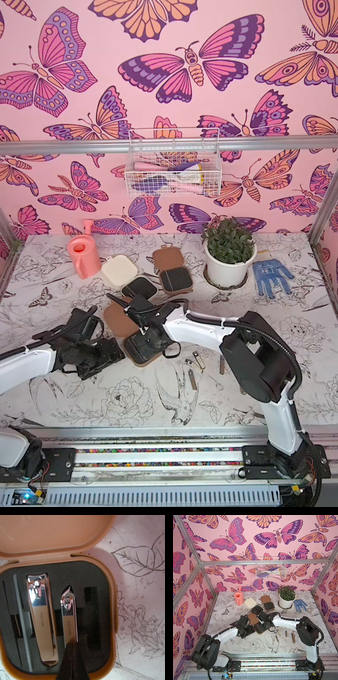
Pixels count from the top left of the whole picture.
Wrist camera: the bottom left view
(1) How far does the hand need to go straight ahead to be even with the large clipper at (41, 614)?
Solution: 0.9 cm.
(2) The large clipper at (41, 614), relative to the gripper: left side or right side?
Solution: Left.
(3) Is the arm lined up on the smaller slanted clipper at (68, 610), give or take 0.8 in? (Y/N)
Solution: N.
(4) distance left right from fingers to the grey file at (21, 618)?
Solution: Left by 4.5 cm.
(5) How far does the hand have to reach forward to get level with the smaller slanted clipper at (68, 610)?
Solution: 1.0 cm.
